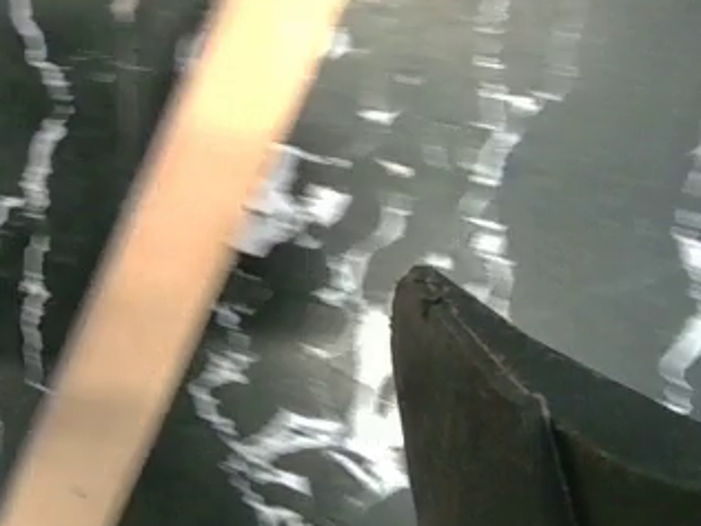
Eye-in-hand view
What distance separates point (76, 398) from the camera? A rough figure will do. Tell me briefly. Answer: 19 centimetres, roughly.
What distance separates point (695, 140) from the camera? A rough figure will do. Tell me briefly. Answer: 20 centimetres, roughly.
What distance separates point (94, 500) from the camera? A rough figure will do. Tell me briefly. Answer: 19 centimetres, roughly.
